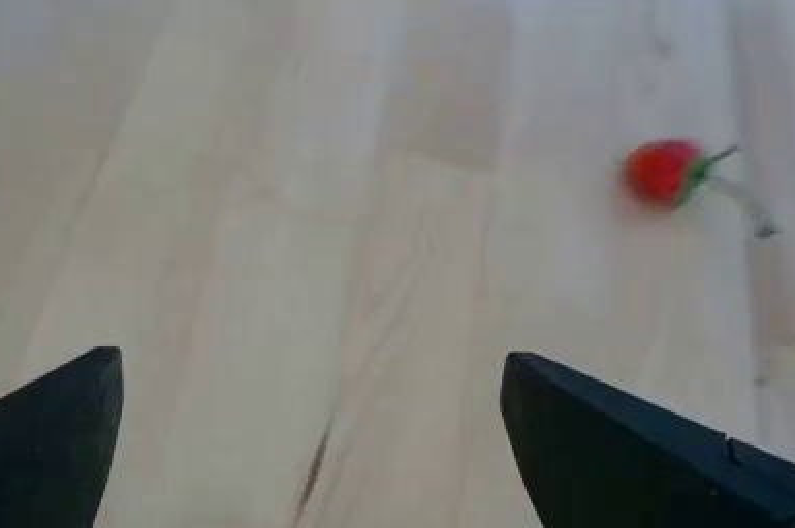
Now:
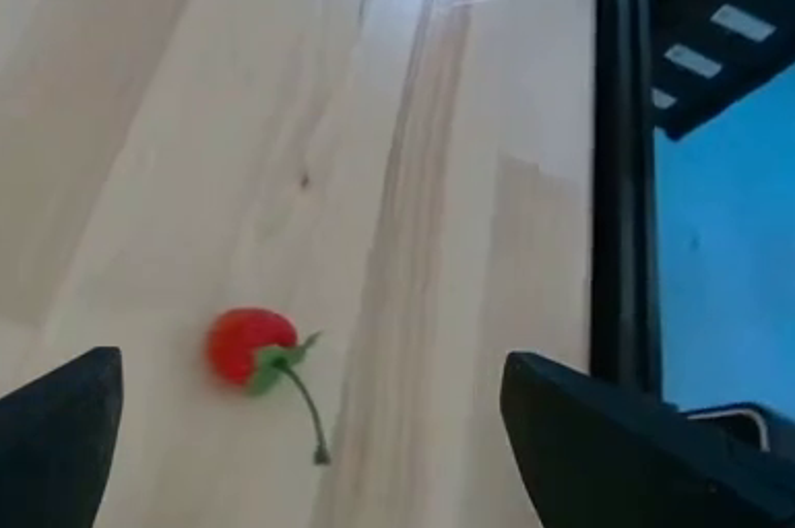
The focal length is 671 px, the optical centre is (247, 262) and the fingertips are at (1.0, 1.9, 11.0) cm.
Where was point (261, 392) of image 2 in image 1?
[684, 202]
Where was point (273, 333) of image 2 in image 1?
[694, 150]
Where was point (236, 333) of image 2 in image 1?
[654, 159]
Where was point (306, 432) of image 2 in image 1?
[740, 223]
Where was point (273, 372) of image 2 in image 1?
[693, 183]
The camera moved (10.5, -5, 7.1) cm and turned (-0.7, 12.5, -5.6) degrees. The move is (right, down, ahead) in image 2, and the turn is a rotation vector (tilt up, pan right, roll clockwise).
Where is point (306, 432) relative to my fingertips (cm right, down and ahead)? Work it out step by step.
Same point in image 1: (740, 223)
Lens distortion: small
Without the rotation = (740, 223) rotated by (0.7, -12.5, 5.6) degrees = (545, 256)
Disparity in x = 545 - 306 = 239 px
Pixels from centre = 545 - 247 = 298 px
Depth = (focal length * move right - pixels from centre * move ahead) / disparity = (671 * 10.5 - 298 * 7.1) / 239 = (7045.5 - 2115.8) / 239 = 4929.7 / 239 = 20.6 cm
Right of the camera = (x - centre x) * depth / focal length = (306 - 247) * 20.6 / 671 = 1.8 cm
Down from the camera = (y - centre y) * depth / focal length = (432 - 262) * 20.6 / 671 = 5.2 cm
Offset = (right, down, depth) - fingertips = (1.8, 5.2, 20.6) - (1.0, 1.9, 11.0) = (0.8, 3.3, 9.6) cm
Between the fingers? no
